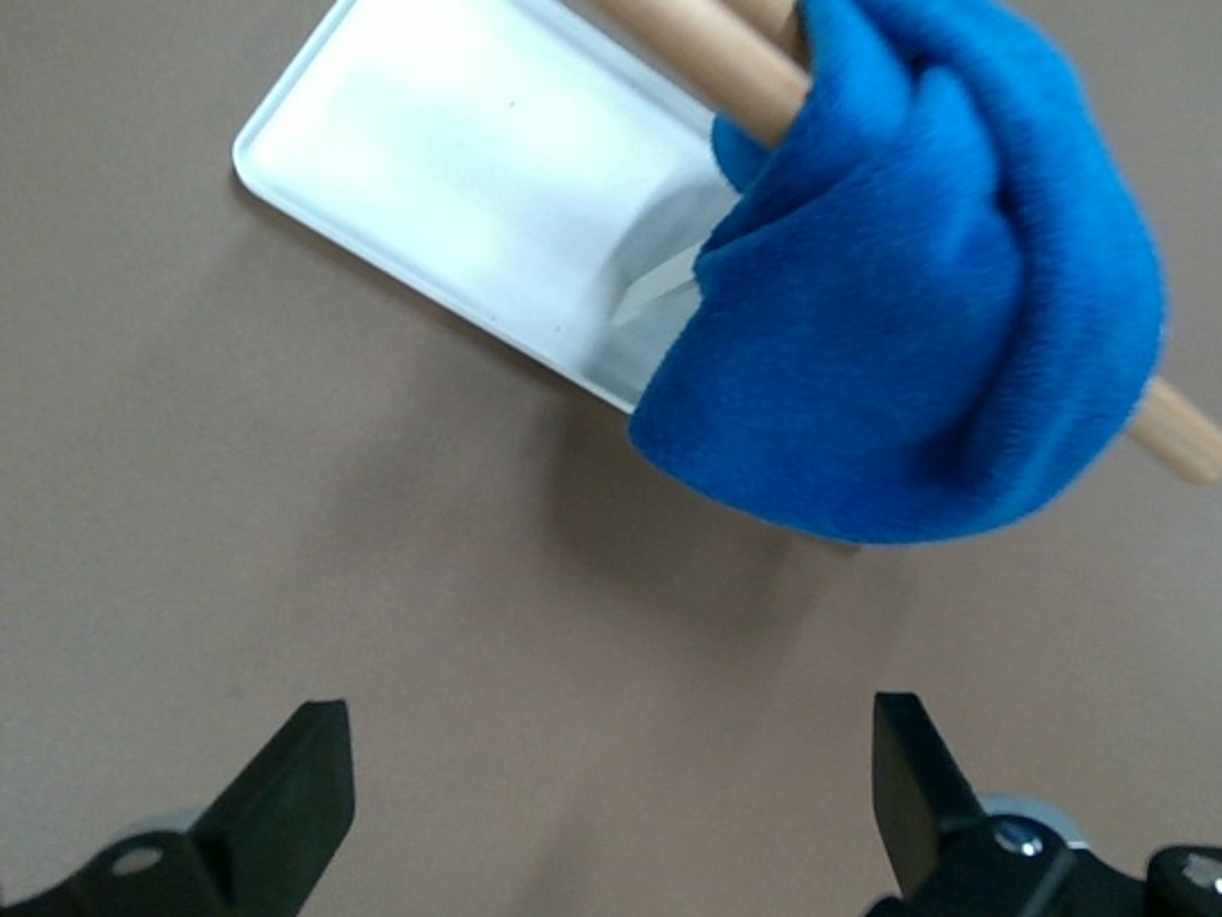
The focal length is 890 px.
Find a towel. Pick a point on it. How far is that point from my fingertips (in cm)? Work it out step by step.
Where the fingertips would meet: pixel (616, 714), depth ≈ 16.4 cm
Towel: pixel (920, 337), depth ≈ 17.6 cm
Ahead = object depth - fingertip depth = 17.6 - 16.4 = 1.2 cm
Right of the fingertips ≈ 6.0 cm
Down from the fingertips ≈ -7.1 cm
Straight-line distance = sqrt(ahead^2 + right^2 + down^2) = sqrt(1.2^2 + 6.0^2 + (-7.1)^2) = 9.4 cm
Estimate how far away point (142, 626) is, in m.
0.225
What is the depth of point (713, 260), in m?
0.187
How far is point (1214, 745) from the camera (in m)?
0.374
